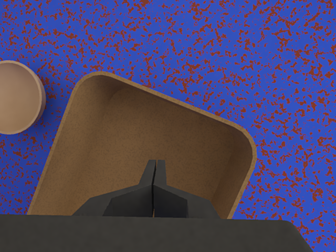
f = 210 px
Question: How do I get my jaws over to the bowl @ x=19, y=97? Need all three directions.
A: right: 0.206 m / down: 0.020 m / forward: 0.171 m
B: left: 0.206 m / up: 0.020 m / forward: 0.171 m
C: right: 0.206 m / up: 0.020 m / forward: 0.171 m
D: left: 0.206 m / down: 0.020 m / forward: 0.171 m
Answer: B: left: 0.206 m / up: 0.020 m / forward: 0.171 m

